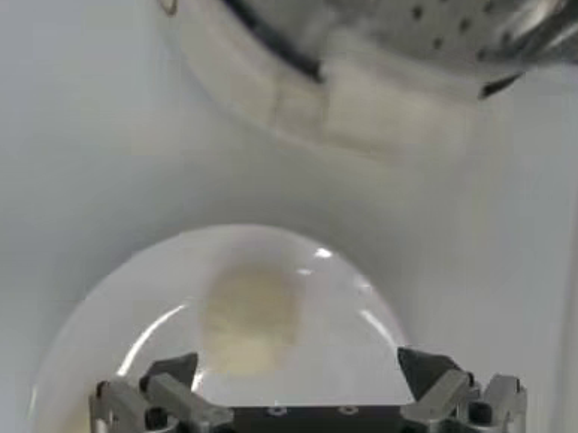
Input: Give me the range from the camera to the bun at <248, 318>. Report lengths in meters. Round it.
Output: 0.40
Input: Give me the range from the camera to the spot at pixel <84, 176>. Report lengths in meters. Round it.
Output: 0.38
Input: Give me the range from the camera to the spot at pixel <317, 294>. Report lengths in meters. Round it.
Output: 0.41
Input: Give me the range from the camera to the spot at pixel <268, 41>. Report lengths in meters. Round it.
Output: 0.27
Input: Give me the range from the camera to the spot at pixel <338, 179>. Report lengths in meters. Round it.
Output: 0.44
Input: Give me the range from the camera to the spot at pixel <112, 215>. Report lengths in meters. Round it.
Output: 0.38
